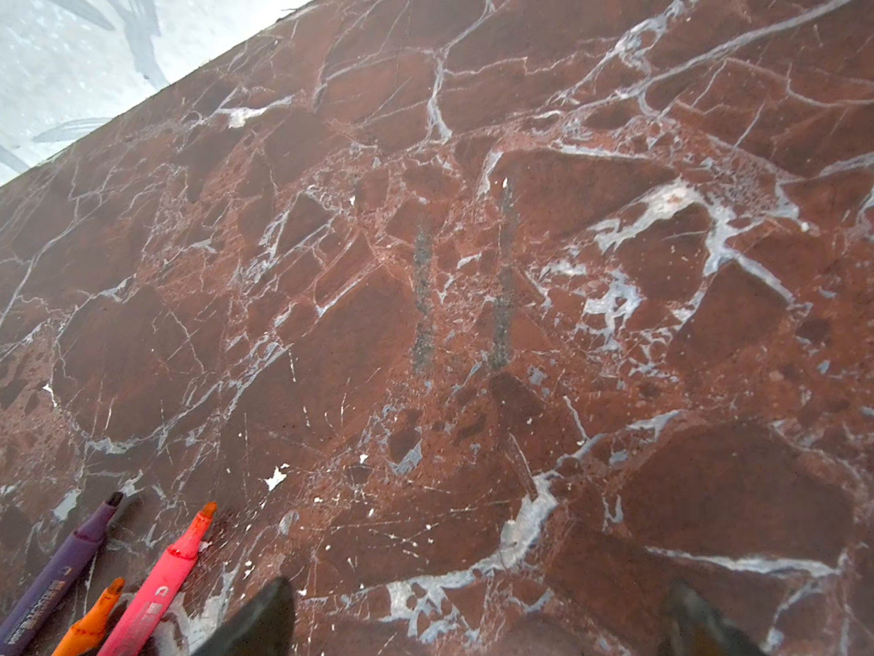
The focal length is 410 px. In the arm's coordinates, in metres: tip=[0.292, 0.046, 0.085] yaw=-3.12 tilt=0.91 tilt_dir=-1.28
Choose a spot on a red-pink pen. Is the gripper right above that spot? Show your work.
Red-pink pen: at (139, 621)
Going straight down, the gripper lands at: (530, 576)
Error right in the picture ≈ -0.192 m
Error up in the picture ≈ -0.020 m
Picture right, in the arm's axes = (cos(yaw), sin(yaw)) = (cos(-3.12), sin(-3.12)) = (-1.000, -0.022)
Picture up, in the arm's axes = (-sin(yaw), cos(yaw)) = (0.022, -1.000)
Move = error right × picture right + error up × picture up = -0.192 × (-1.000, -0.022) + (-0.020) × (0.022, -1.000) = (0.192, 0.024) m
Target = tip + move = (0.292, 0.046) + (0.192, 0.024) = (0.484, 0.070) m
Distance to move = √(0.192² + 0.024²) = 0.193 m
Lined up (within 0.02 m)? 0.193 ≥ 0.02, so no
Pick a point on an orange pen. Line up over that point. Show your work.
Orange pen: at (87, 631)
Going straight down, the gripper lands at: (530, 576)
Error right in the picture ≈ -0.226 m
Error up in the picture ≈ -0.024 m
Picture right, in the arm's axes = (cos(yaw), sin(yaw)) = (cos(-3.12), sin(-3.12)) = (-1.000, -0.022)
Picture up, in the arm's axes = (-sin(yaw), cos(yaw)) = (0.022, -1.000)
Move = error right × picture right + error up × picture up = -0.226 × (-1.000, -0.022) + (-0.024) × (0.022, -1.000) = (0.225, 0.029) m
Target = tip + move = (0.292, 0.046) + (0.225, 0.029) = (0.517, 0.075) m
Distance to move = √(0.225² + 0.029²) = 0.227 m
Lined up already (within 0.02 m)? 0.227 ≥ 0.02, so no
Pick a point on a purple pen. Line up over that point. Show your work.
Purple pen: at (67, 563)
Going straight down, the gripper lands at: (530, 576)
Error right in the picture ≈ -0.254 m
Error up in the picture ≈ 0.004 m
Picture right, in the arm's axes = (cos(yaw), sin(yaw)) = (cos(-3.12), sin(-3.12)) = (-1.000, -0.022)
Picture up, in the arm's axes = (-sin(yaw), cos(yaw)) = (0.022, -1.000)
Move = error right × picture right + error up × picture up = -0.254 × (-1.000, -0.022) + 0.004 × (0.022, -1.000) = (0.254, 0.002) m
Target = tip + move = (0.292, 0.046) + (0.254, 0.002) = (0.546, 0.048) m
Distance to move = √(0.254² + 0.002²) = 0.254 m
Lined up already (within 0.02 m)? 0.254 ≥ 0.02, so no
